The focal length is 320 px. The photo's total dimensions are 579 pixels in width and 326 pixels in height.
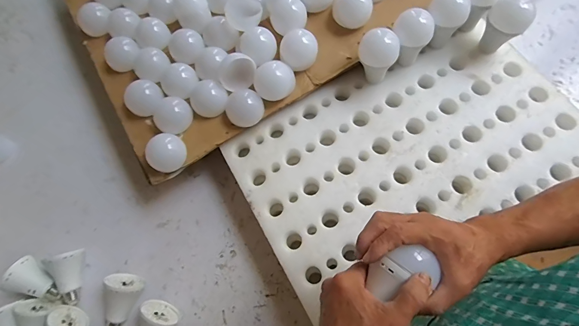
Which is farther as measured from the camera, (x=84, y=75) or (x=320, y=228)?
(x=84, y=75)

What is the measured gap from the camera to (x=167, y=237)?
0.620m

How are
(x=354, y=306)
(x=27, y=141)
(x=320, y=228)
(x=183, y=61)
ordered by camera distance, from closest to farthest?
1. (x=354, y=306)
2. (x=320, y=228)
3. (x=183, y=61)
4. (x=27, y=141)

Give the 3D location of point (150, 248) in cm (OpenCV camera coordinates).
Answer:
(-26.3, 16.2, 61.6)

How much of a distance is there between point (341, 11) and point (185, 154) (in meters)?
0.381

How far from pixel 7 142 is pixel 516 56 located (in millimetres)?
1048

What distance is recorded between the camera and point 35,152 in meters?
0.706

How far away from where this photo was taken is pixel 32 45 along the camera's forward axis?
0.815 metres

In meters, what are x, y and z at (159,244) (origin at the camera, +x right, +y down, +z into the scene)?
(-0.246, 0.154, 0.617)

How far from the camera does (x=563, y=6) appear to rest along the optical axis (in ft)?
2.341

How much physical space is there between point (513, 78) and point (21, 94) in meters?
1.043

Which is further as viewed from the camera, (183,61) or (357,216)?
(183,61)

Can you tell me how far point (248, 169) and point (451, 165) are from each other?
34.2cm

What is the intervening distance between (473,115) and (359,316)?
432mm

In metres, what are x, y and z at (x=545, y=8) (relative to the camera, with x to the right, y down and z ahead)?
(0.560, -0.337, 0.710)

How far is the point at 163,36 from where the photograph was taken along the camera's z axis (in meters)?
0.631

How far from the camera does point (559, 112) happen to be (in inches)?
21.60

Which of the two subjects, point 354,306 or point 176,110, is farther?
point 176,110

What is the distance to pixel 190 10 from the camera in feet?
2.029

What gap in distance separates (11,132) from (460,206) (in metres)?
0.917

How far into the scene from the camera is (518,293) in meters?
0.291

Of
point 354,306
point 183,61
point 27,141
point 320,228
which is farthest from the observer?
point 27,141

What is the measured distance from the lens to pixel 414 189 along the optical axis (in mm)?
523
